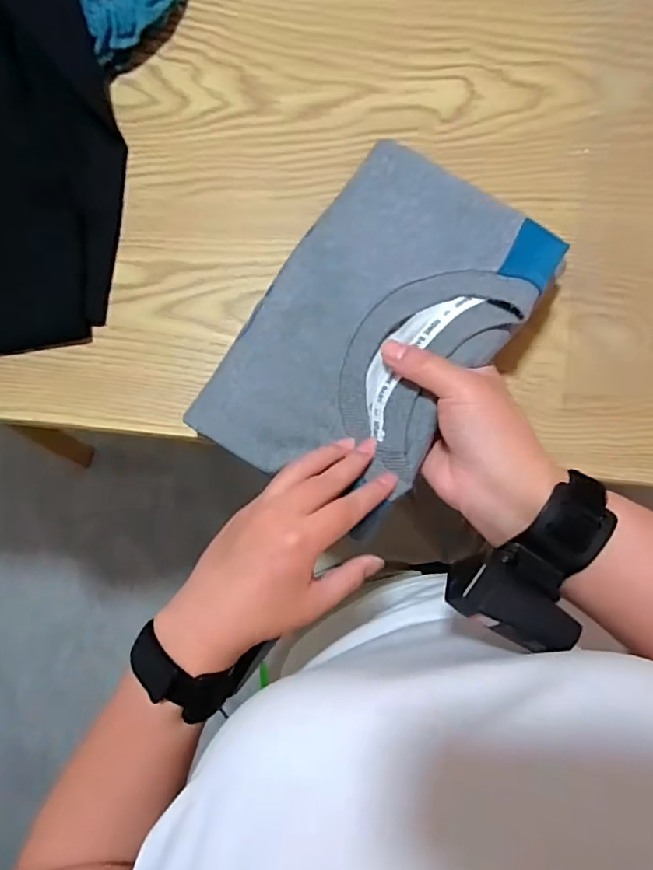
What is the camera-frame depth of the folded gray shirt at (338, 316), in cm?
33.5
